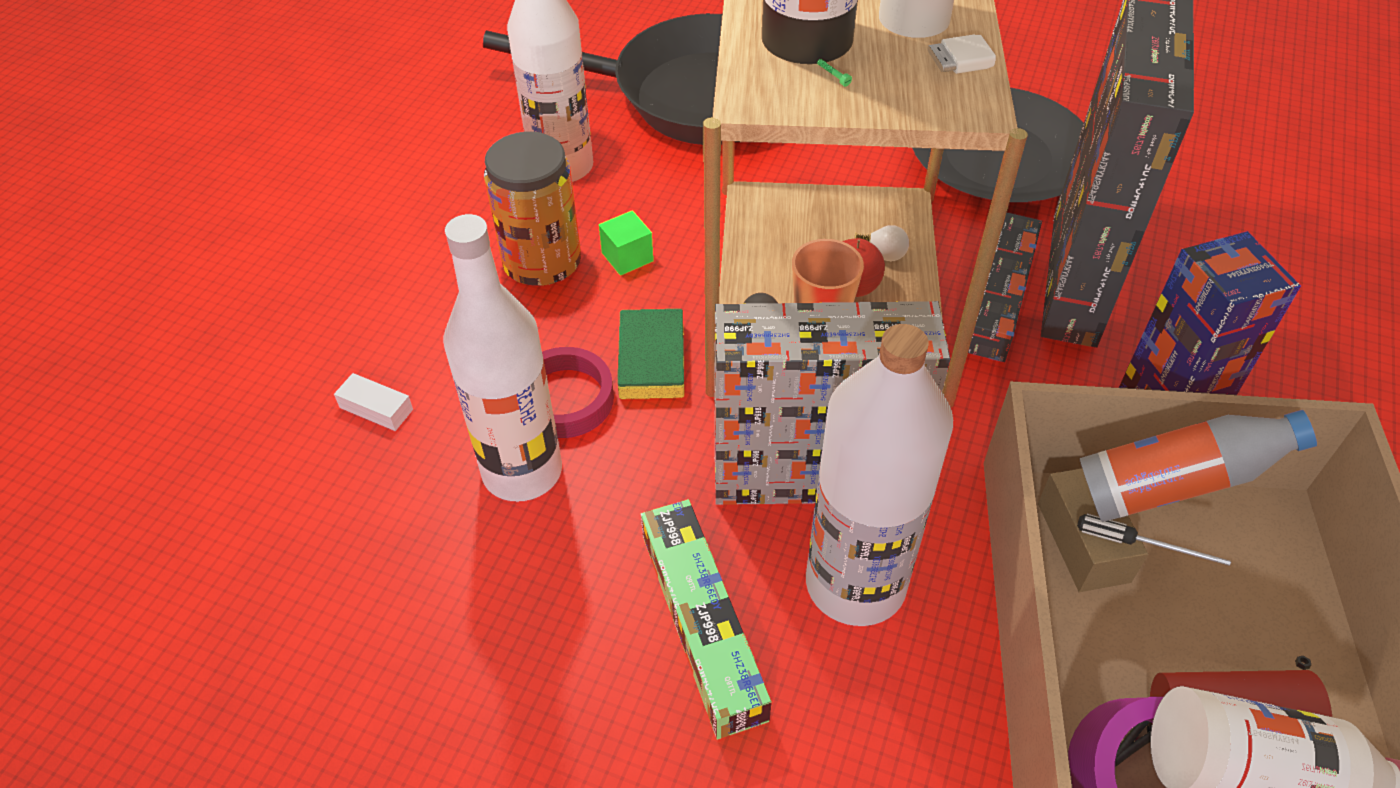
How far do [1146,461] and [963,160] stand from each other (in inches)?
21.62

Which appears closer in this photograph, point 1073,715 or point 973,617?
point 1073,715

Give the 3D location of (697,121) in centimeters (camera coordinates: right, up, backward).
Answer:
(-0.3, 33.7, -135.5)

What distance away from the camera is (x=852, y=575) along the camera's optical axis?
0.865 meters

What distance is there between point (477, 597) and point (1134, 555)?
554 mm

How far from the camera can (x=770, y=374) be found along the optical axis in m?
0.860

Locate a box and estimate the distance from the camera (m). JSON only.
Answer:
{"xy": [705, 620], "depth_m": 0.885}

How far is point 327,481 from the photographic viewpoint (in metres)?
1.023

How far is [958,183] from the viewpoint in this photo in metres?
1.258

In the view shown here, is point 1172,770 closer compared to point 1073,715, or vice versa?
point 1172,770

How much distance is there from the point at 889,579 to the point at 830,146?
64.1 cm

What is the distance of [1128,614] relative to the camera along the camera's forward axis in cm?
92.6

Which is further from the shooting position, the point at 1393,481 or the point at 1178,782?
the point at 1393,481

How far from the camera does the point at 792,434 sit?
0.921 metres

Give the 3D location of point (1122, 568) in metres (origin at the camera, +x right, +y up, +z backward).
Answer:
(0.354, -0.146, -0.919)

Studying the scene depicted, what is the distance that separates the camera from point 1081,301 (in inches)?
42.43

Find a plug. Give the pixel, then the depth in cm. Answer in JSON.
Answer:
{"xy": [962, 54], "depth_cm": 87.0}

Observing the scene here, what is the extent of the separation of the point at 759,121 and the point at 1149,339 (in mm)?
432

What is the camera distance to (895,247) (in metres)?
1.151
